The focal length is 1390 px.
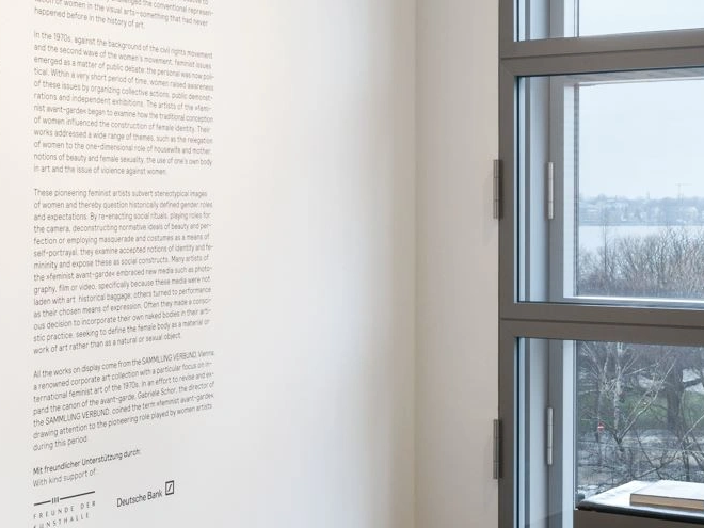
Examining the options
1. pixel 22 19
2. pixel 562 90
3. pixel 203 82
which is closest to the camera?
pixel 22 19

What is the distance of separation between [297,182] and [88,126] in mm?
1075

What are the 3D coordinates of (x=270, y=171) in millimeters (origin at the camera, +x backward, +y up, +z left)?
(-4778, 319, 281)

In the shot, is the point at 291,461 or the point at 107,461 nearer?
the point at 107,461

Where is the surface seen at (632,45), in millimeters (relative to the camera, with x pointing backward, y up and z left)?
(-5060, 797, -1021)

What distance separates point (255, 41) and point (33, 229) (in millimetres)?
1218

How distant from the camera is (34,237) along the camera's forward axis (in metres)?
3.83

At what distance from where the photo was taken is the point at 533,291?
5378mm

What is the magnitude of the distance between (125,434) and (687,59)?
2.38m

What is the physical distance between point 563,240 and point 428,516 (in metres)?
1.22

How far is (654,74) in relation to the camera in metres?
5.10

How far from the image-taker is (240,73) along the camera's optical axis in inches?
182

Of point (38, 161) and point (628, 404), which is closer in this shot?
point (38, 161)

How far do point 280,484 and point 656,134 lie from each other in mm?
1855

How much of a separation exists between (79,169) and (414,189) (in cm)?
189

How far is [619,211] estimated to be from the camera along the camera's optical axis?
5.22 meters

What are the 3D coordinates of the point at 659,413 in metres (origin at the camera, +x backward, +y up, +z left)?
(-5.14, -0.54, -1.12)

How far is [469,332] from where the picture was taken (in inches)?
215

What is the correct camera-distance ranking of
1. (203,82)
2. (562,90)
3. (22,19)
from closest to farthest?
(22,19) → (203,82) → (562,90)

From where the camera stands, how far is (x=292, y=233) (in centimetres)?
490

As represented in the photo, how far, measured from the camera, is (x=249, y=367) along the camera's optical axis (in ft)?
15.4

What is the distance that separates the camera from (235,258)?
15.2 feet

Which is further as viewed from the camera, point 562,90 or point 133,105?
point 562,90
